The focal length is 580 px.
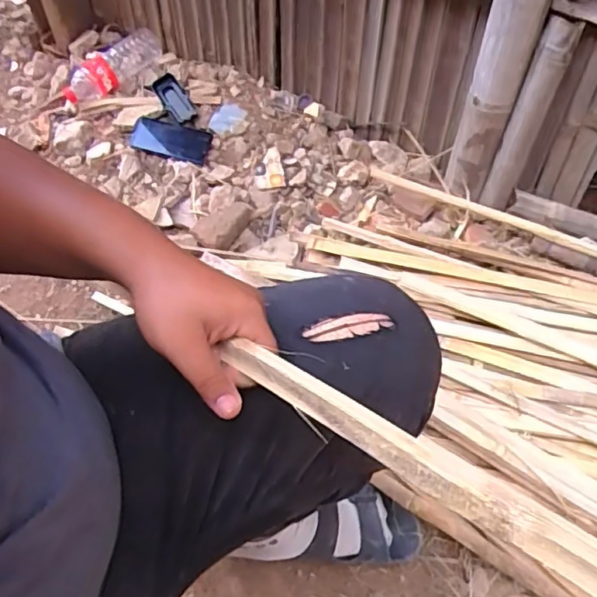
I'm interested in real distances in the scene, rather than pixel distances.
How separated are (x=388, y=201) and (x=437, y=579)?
640 mm

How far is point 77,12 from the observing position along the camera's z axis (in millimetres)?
1340

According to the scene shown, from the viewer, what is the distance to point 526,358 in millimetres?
868

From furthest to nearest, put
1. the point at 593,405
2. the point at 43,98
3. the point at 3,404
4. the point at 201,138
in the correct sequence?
the point at 43,98
the point at 201,138
the point at 593,405
the point at 3,404

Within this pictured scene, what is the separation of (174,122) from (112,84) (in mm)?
187

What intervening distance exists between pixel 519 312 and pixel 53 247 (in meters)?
0.70

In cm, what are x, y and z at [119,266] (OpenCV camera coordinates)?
(-12.7, -2.3, 41.2)

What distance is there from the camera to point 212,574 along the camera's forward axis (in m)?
0.75

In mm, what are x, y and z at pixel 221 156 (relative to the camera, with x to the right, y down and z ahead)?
(-152, -279, 1136)

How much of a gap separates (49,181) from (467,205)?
2.462 feet

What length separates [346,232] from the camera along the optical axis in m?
1.01

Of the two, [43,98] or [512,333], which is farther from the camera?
[43,98]

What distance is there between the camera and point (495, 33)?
2.853ft

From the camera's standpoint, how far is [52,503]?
32.4cm

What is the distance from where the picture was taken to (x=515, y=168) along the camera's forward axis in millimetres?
1001

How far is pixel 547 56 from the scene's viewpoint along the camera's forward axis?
83.2 cm

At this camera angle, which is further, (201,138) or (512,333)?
(201,138)

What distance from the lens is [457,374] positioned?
836mm

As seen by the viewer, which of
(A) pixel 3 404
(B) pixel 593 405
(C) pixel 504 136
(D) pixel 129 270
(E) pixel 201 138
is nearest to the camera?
(A) pixel 3 404

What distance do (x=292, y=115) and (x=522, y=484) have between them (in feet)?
2.62

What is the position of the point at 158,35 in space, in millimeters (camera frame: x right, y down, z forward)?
(-317, -597, 1310)

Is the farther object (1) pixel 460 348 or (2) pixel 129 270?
(1) pixel 460 348

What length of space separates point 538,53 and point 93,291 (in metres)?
0.80
